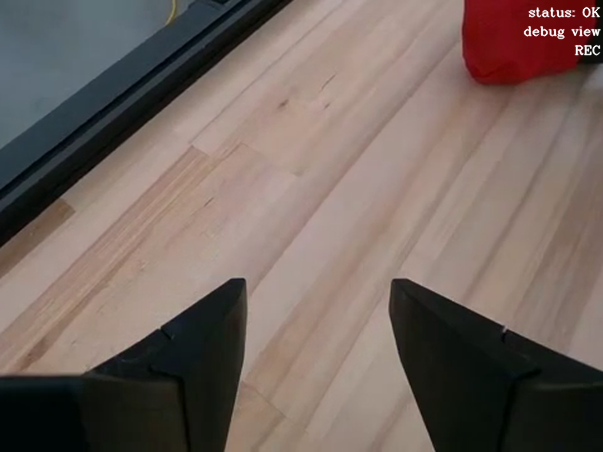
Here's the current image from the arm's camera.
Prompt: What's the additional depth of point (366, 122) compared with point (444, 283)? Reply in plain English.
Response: The range offset of point (366, 122) beyond point (444, 283) is 0.054 meters.

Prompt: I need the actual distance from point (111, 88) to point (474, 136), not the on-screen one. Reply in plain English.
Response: The actual distance between point (111, 88) and point (474, 136) is close to 0.238 meters.

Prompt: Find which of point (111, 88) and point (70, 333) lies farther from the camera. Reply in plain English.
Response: Between point (111, 88) and point (70, 333), the object deeper in the scene is point (111, 88).

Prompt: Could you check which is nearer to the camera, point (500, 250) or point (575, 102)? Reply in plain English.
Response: Of point (500, 250) and point (575, 102), the camera is closer to point (500, 250).

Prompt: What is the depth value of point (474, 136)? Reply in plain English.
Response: In camera coordinates, point (474, 136) has a depth of 0.268 meters.

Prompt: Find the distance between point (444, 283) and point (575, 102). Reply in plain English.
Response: Point (444, 283) and point (575, 102) are 0.174 meters apart.

